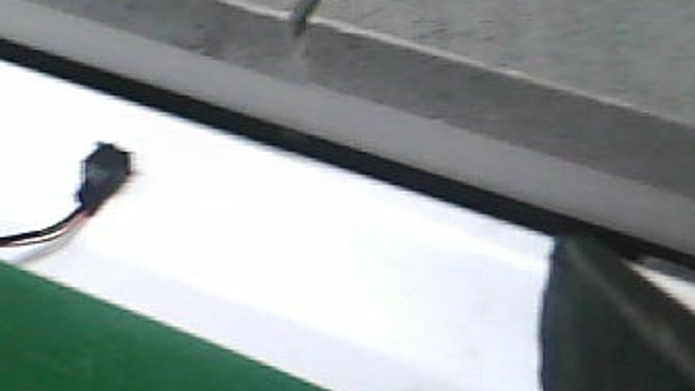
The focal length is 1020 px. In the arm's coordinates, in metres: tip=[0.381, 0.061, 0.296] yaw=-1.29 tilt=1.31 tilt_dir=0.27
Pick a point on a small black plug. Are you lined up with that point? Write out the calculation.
Small black plug: at (107, 165)
Going straight down, the gripper lands: below the picture
Offset right in the picture ≈ -0.052 m
Offset up in the picture ≈ 0.310 m
Picture right, in the arm's axes = (cos(yaw), sin(yaw)) = (cos(-1.29), sin(-1.29)) = (0.277, -0.961)
Picture up, in the arm's axes = (-sin(yaw), cos(yaw)) = (0.961, 0.277)
Move = offset right × picture right + offset up × picture up = -0.052 × (0.277, -0.961) + 0.310 × (0.961, 0.277) = (0.284, 0.136) m
Goal = tip + move = (0.381, 0.061) + (0.284, 0.136) = (0.665, 0.197) m
Distance to move = √(0.284² + 0.136²) = 0.315 m
Lined up (within 0.02 m)? 0.315 ≥ 0.02, so no
